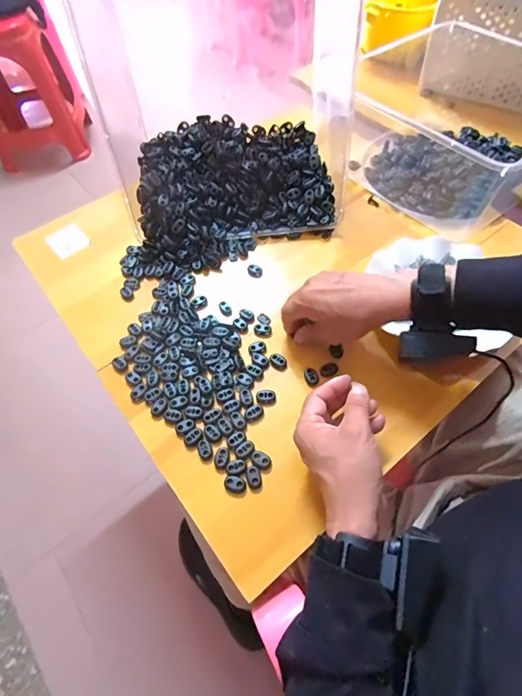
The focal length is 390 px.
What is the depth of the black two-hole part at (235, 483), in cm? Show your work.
Edge pixels: (224, 484), (246, 484)
True span ≈ 2.2 cm
Apparent span = 246 - 224 = 22 px
Distance from the camera = focal length · true span / apparent span = 390 · 2.2 / 22 = 39.0 cm
